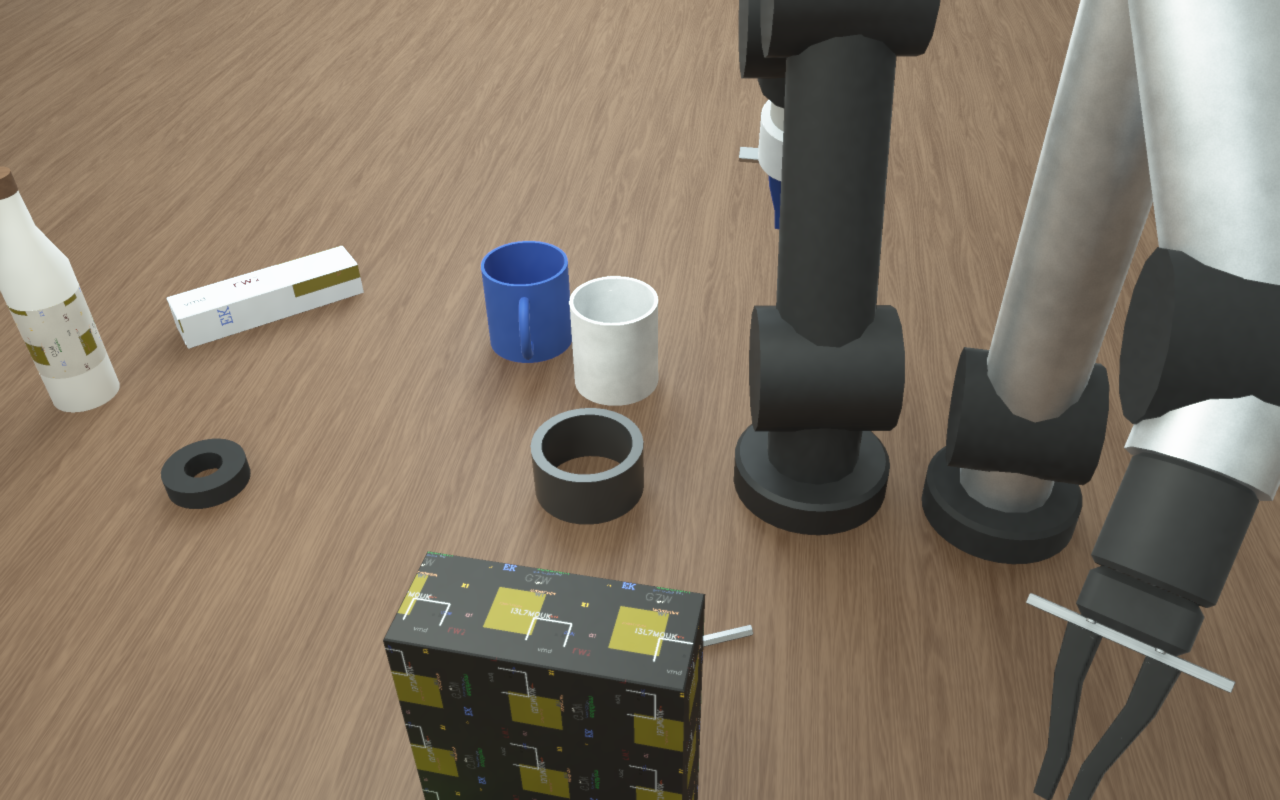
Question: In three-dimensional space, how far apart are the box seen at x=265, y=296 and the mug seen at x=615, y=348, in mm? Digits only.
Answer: 396

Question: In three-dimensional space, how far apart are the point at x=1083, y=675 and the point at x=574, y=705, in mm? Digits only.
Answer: 262

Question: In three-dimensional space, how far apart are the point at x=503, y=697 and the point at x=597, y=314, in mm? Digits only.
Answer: 542

